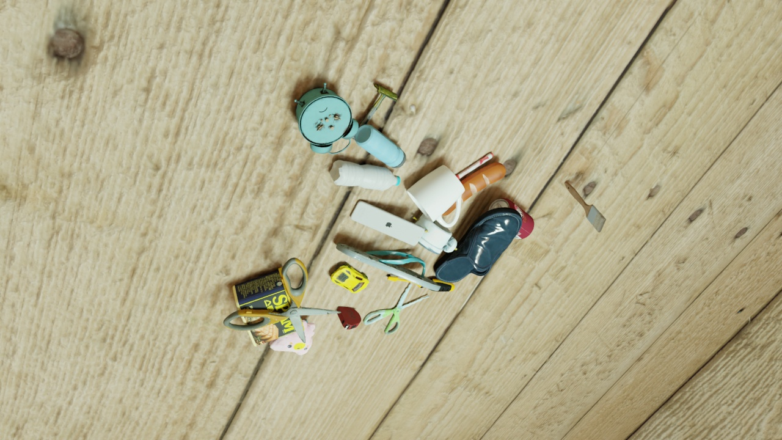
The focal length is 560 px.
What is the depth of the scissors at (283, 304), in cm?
106.0
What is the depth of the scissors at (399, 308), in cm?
134.4
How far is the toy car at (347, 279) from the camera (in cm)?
119.9
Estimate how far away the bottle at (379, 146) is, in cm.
99.3
